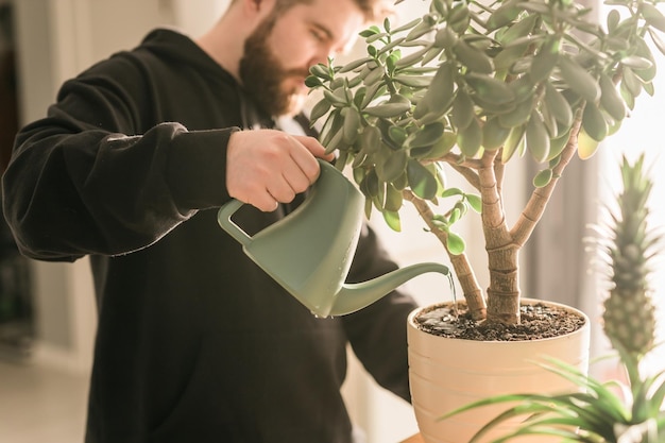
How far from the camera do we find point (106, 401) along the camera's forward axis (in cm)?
129

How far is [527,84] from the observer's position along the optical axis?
668mm

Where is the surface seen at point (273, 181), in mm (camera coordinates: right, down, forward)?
(-63, -43, 771)

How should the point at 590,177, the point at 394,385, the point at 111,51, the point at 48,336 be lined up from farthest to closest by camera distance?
the point at 48,336, the point at 111,51, the point at 590,177, the point at 394,385

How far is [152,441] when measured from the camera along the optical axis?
4.20 ft

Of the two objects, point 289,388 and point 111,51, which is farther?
point 111,51

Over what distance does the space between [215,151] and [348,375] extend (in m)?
1.48

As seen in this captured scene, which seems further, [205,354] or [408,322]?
[205,354]

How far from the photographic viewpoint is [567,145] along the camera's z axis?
818 mm

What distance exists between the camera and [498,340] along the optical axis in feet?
2.57

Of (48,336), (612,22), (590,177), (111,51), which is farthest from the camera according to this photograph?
(48,336)

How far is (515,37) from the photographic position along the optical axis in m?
0.72

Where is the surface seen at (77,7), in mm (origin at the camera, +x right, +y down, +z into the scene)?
(-1277, -1067, 3584)

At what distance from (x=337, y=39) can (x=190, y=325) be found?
645 mm

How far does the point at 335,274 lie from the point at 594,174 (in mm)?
1576

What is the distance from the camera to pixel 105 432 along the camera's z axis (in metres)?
1.29

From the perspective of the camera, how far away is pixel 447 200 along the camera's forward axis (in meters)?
2.20

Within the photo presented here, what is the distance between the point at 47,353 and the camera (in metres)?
4.14

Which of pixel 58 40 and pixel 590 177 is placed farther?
pixel 58 40

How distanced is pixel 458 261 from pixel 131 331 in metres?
0.67

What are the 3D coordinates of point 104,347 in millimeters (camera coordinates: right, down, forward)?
(-410, 227, 1289)

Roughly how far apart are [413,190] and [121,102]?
0.70 m

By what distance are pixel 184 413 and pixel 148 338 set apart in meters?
0.15
